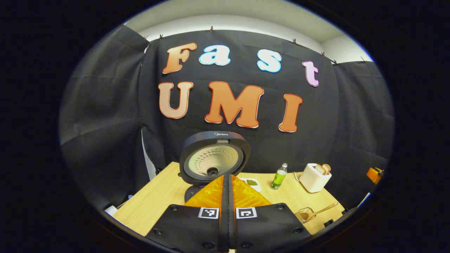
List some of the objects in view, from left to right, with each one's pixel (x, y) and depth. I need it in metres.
- orange letter: [165, 88], 0.743 m
- orange letter: [180, 52], 0.657 m
- blue letter: [217, 54], 0.656 m
- orange letter: [223, 97], 0.710 m
- blue letter: [270, 60], 0.637 m
- green bottle: [281, 172], 0.531 m
- orange letter: [293, 101], 0.691 m
- pink letter: [310, 70], 0.613 m

